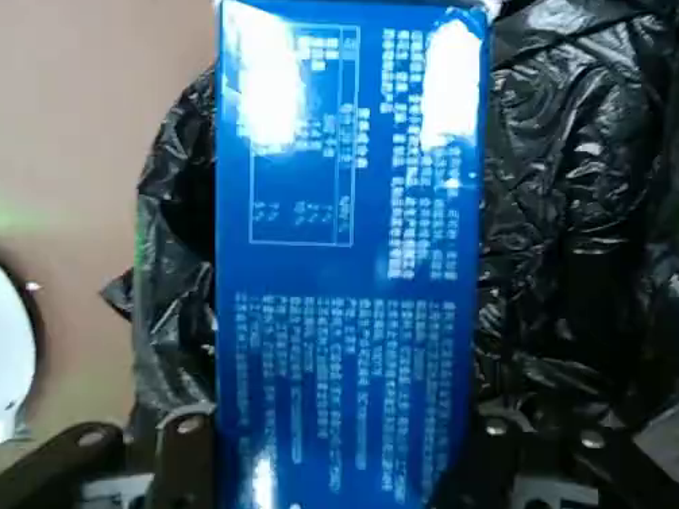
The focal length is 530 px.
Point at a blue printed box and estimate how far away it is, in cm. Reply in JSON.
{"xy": [347, 239], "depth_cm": 9.4}
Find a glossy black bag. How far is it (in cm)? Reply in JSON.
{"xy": [598, 134], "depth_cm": 24.3}
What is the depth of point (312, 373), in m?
0.098
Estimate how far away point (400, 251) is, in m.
0.094
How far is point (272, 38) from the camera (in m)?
0.091
